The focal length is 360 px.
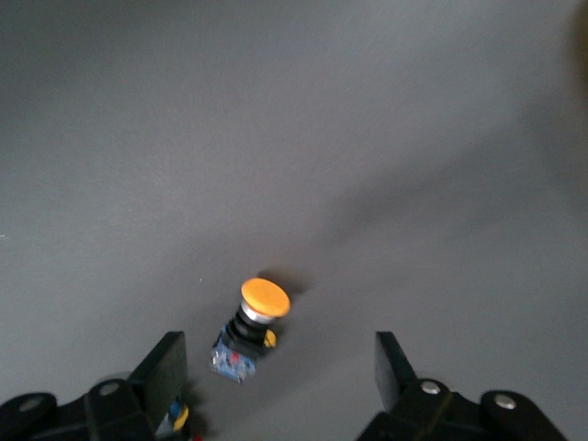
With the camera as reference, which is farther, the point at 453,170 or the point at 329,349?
the point at 329,349

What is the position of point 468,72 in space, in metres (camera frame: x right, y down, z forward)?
(0.117, -0.103, 0.241)

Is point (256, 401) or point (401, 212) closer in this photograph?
point (401, 212)

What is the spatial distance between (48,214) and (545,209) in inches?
15.13

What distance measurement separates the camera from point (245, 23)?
0.238 meters

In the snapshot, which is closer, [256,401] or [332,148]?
[332,148]

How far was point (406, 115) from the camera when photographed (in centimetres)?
25.0

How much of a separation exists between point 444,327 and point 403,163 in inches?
5.59

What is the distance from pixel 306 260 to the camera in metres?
0.282

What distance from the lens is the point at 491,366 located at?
302 millimetres

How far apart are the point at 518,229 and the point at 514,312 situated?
7.2 centimetres

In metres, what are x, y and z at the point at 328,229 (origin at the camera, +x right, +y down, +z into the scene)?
(0.025, 0.006, 0.274)

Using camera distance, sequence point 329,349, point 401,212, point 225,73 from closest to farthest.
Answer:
point 225,73, point 401,212, point 329,349

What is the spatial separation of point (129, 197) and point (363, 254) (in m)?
0.187

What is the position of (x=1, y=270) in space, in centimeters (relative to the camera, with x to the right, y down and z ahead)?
(-24.7, 4.1, 29.5)

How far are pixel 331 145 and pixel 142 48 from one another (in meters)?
0.148

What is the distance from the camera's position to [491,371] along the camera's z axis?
30.3 cm

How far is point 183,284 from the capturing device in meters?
0.292

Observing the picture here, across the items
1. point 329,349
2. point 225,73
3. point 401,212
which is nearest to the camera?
point 225,73

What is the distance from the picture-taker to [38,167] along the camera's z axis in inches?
10.62

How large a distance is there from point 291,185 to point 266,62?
0.087m

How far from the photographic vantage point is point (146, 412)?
0.116 meters

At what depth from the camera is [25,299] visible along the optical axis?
0.988ft
